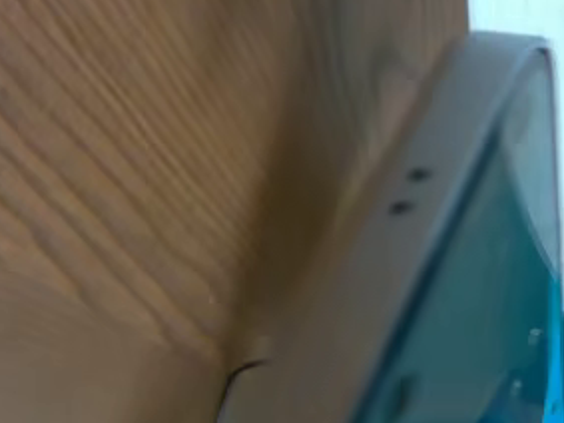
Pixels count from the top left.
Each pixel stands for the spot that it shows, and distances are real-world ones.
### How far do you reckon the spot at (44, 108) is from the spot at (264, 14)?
About 12 cm.

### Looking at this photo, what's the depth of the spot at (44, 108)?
It's 29 cm away.

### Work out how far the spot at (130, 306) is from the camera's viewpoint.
I'd say 40 cm.

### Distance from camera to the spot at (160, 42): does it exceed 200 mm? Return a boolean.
True

